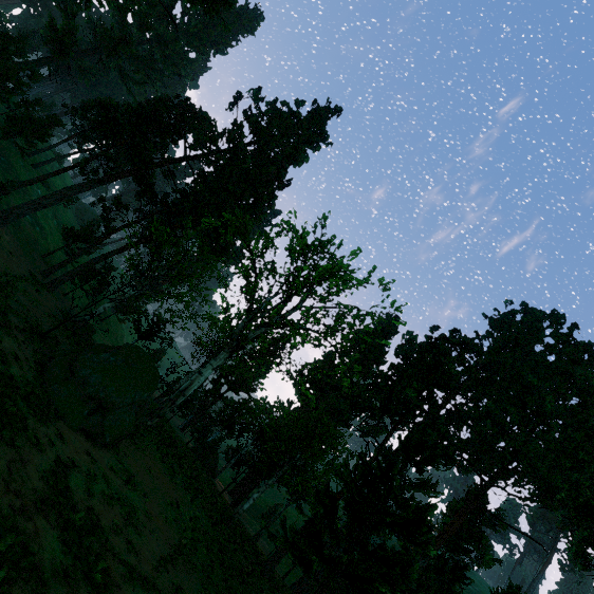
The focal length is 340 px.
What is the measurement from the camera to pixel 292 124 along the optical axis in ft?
142

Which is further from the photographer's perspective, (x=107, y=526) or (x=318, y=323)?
(x=318, y=323)

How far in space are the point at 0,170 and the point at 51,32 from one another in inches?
1390

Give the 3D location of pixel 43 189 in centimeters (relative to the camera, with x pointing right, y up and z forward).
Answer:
(-3886, 1642, 5095)

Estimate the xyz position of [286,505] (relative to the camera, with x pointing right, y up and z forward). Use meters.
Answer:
(-0.85, -16.76, 26.86)

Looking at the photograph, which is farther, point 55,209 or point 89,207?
point 89,207

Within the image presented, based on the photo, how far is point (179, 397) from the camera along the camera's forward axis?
2474cm

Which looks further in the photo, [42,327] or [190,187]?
[190,187]

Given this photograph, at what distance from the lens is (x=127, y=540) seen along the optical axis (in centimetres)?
1333

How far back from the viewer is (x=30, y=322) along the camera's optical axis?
2204cm

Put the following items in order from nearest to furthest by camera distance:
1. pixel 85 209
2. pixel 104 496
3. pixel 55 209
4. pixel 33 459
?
1. pixel 33 459
2. pixel 104 496
3. pixel 55 209
4. pixel 85 209

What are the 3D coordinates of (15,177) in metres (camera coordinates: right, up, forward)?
(-35.69, 15.16, 41.98)

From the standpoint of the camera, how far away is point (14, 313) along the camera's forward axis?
20287mm

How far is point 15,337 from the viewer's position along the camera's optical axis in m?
16.7

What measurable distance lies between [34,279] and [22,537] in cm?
2850

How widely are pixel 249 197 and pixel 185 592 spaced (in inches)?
1465

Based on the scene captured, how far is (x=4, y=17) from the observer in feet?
229

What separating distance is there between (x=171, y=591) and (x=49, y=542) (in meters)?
7.26

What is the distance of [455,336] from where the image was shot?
29.6m

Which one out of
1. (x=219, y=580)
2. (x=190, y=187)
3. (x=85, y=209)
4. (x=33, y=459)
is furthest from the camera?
(x=85, y=209)

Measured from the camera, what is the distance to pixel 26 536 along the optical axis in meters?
8.42

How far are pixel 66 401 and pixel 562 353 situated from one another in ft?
185

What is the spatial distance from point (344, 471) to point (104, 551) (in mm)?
12137
